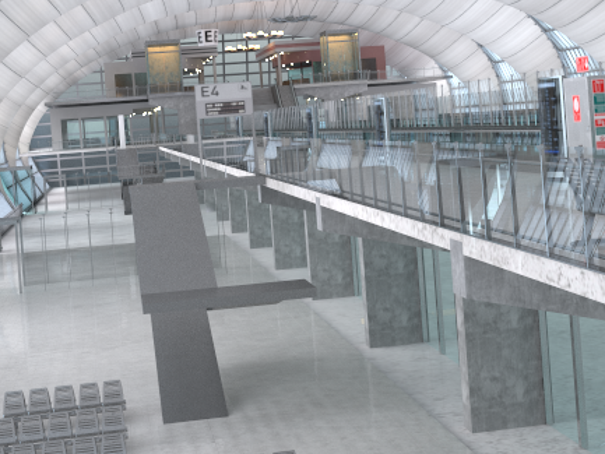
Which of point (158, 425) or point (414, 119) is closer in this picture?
point (158, 425)

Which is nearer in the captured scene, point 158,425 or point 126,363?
point 158,425

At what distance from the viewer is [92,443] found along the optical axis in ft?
76.8

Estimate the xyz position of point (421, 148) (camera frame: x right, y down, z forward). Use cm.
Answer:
(154, -101, 1599)

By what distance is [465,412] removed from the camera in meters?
25.6

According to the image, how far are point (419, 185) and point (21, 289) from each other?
3890cm

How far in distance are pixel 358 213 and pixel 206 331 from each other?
38.2 feet

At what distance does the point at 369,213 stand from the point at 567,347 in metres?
6.28

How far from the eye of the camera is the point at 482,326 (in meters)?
25.1

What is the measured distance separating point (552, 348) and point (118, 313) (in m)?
23.1

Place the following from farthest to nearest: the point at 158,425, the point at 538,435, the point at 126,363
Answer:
the point at 126,363
the point at 158,425
the point at 538,435

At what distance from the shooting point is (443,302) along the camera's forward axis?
3286 cm

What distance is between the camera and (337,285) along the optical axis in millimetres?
45028

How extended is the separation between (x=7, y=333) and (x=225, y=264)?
44.3 feet

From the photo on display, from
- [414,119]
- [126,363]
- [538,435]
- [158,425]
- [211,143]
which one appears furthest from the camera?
[211,143]

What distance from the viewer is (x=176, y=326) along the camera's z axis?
31731mm

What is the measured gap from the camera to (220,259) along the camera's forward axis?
2121 inches

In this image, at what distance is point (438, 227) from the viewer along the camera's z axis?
15.6 metres

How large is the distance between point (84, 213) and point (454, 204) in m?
42.3

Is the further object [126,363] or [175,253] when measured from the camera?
[126,363]

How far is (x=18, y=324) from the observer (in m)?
43.9

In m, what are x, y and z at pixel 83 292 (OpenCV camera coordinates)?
(-8.93, 2.63, 51.35)

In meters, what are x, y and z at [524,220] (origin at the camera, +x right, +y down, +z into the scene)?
(2.19, -0.07, 12.17)
